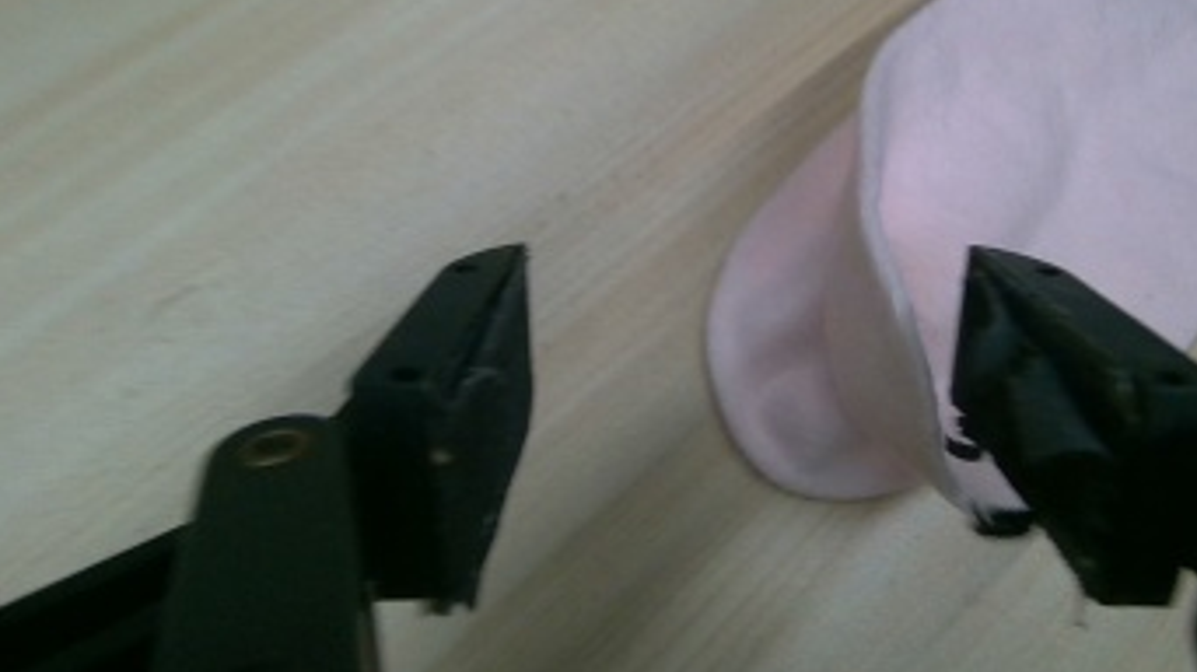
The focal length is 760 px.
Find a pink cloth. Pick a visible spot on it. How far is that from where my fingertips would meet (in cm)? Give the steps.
Where the fingertips would meet: pixel (748, 306), depth ≈ 11.2 cm
Pink cloth: pixel (1146, 82), depth ≈ 17.2 cm
Ahead = object depth - fingertip depth = 17.2 - 11.2 = 6.0 cm
Right of the fingertips ≈ 9.7 cm
Down from the fingertips ≈ -4.8 cm
Distance = √(ahead² + right² + down²) = √(6.0² + 9.7² + (-4.8)²) = 12.4 cm
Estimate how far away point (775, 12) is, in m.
0.168
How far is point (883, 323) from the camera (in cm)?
9.5
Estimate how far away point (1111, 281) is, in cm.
15.4
